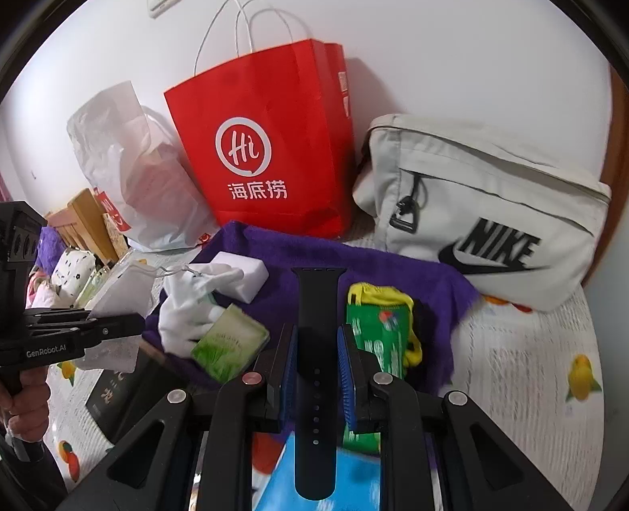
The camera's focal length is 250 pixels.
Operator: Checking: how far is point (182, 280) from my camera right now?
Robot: It's 25.5 cm away.
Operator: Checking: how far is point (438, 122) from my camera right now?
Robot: It's 20.7 cm away.
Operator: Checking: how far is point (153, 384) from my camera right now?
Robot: It's 17.9 cm away.
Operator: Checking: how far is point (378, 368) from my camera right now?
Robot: It's 8.6 cm away.
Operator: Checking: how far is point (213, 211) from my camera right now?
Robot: It's 39.8 cm away.
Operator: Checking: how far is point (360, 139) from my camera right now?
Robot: It's 34.8 cm away.
